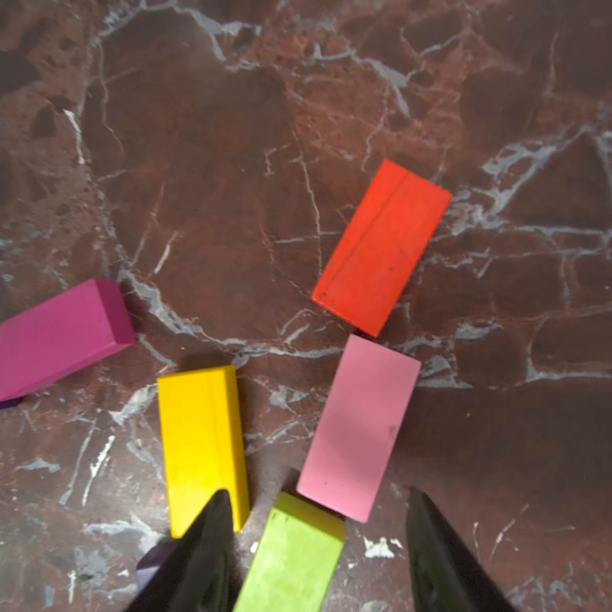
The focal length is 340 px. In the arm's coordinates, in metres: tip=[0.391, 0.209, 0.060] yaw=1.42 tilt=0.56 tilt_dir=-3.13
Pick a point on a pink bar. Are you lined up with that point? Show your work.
Pink bar: at (360, 423)
Going straight down, the gripper lands at: (327, 459)
Offset right in the image ≈ 0.012 m
Offset up in the image ≈ 0.014 m
Image right, in the arm's axes = (cos(yaw), sin(yaw)) = (cos(1.42), sin(1.42)) = (0.150, 0.989)
Image up, in the arm's axes = (-sin(yaw), cos(yaw)) = (-0.989, 0.150)
Move = offset right * image right + offset up * image up = 0.012 * (0.150, 0.989) + 0.014 * (-0.989, 0.150) = (-0.012, 0.014) m
Target = tip + move = (0.391, 0.209) + (-0.012, 0.014) = (0.379, 0.223) m
Length of the move = sqrt((-0.012)^2 + 0.014^2) = 0.018 m
Lined up (within 0.02 m)? 0.018 < 0.02, so yes
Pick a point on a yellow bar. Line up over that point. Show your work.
Yellow bar: at (203, 445)
Going straight down, the gripper lands at: (327, 459)
Offset right in the image ≈ -0.049 m
Offset up in the image ≈ 0.004 m
Image right, in the arm's axes = (cos(yaw), sin(yaw)) = (cos(1.42), sin(1.42)) = (0.150, 0.989)
Image up, in the arm's axes = (-sin(yaw), cos(yaw)) = (-0.989, 0.150)
Move = offset right * image right + offset up * image up = -0.049 * (0.150, 0.989) + 0.004 * (-0.989, 0.150) = (-0.011, -0.048) m
Target = tip + move = (0.391, 0.209) + (-0.011, -0.048) = (0.380, 0.161) m
Length of the move = sqrt((-0.011)^2 + (-0.048)^2) = 0.049 m
Lined up to begin with (within 0.02 m)? 0.049 >= 0.02, so no
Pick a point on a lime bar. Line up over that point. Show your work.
Lime bar: at (294, 551)
Going straight down, the gripper lands at: (327, 459)
Offset right in the image ≈ -0.012 m
Offset up in the image ≈ -0.032 m
Image right, in the arm's axes = (cos(yaw), sin(yaw)) = (cos(1.42), sin(1.42)) = (0.150, 0.989)
Image up, in the arm's axes = (-sin(yaw), cos(yaw)) = (-0.989, 0.150)
Move = offset right * image right + offset up * image up = -0.012 * (0.150, 0.989) + (-0.032) * (-0.989, 0.150) = (0.030, -0.017) m
Target = tip + move = (0.391, 0.209) + (0.030, -0.017) = (0.421, 0.192) m
Length of the move = sqrt(0.030^2 + (-0.017)^2) = 0.034 m
Lined up to begin with (within 0.02 m)? 0.034 >= 0.02, so no
